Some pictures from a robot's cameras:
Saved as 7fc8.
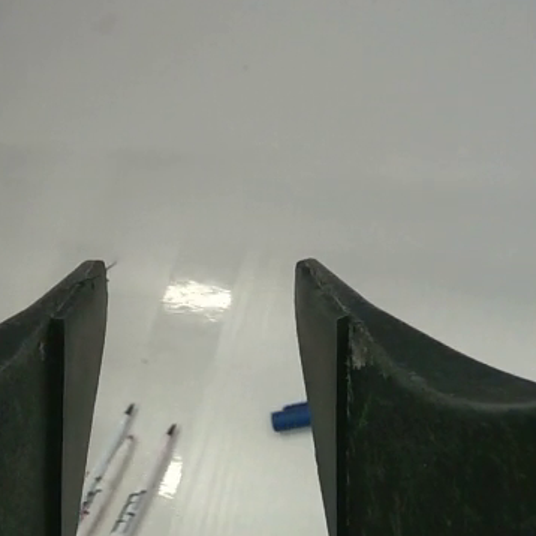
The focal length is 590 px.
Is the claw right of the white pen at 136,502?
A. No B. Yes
B.
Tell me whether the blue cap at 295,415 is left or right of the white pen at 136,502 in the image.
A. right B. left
A.
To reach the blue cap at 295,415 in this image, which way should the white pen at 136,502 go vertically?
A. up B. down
A.
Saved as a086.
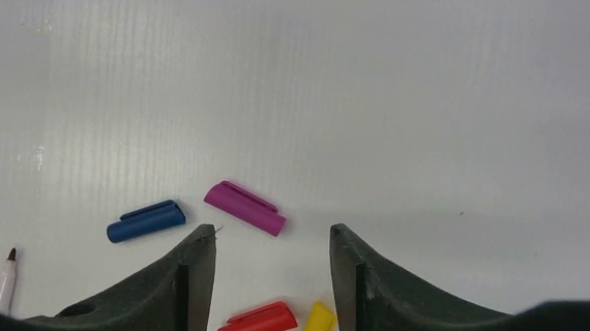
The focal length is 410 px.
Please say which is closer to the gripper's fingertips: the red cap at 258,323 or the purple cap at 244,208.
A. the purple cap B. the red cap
A.
